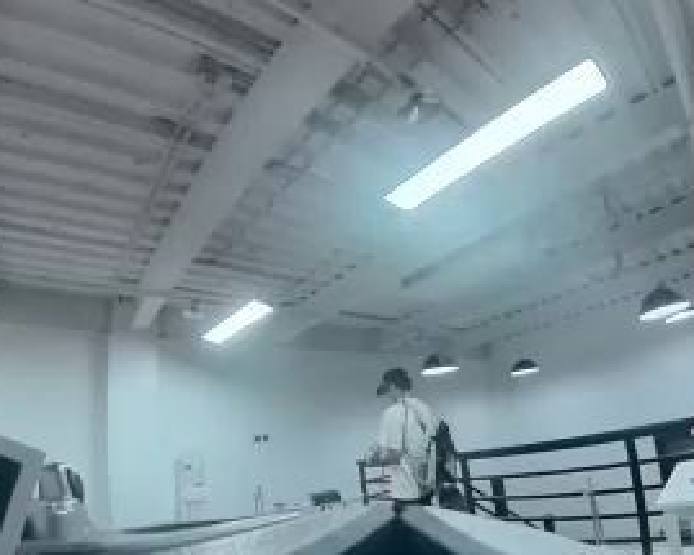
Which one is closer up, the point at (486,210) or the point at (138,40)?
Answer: The point at (138,40).
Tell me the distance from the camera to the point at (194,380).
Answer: 4.46 m.
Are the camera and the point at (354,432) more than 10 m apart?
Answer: No.
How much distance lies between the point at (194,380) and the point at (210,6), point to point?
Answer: 3.95 m.
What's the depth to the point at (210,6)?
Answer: 1.57 m.
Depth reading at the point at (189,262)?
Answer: 2.97 m.
